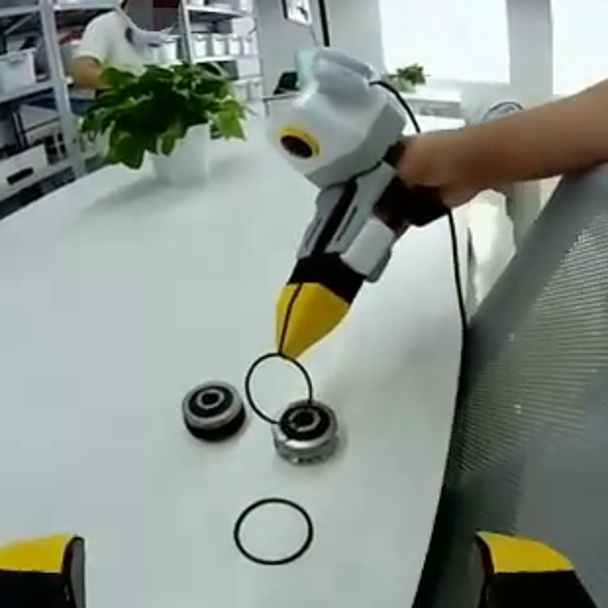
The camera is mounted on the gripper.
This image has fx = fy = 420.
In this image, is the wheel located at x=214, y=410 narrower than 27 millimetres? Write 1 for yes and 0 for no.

0

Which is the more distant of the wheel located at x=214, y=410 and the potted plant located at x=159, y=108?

the potted plant

